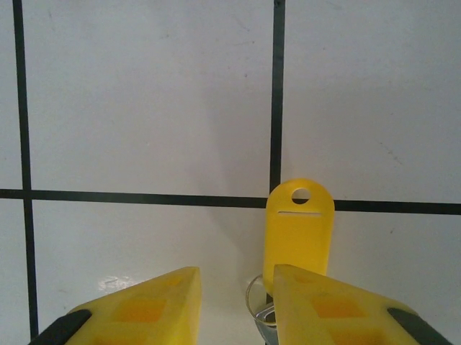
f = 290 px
Prompt: The gripper should point straight at the yellow key. How far must it move in each in-plane direction? Give it in millimeters. Format: JSON Positive means right and up.
Response: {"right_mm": 21, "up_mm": 15}

Prompt: How much approach distance remains between the fingertips and the yellow key? Give it in millimeters. Format: JSON
Response: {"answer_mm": 10}

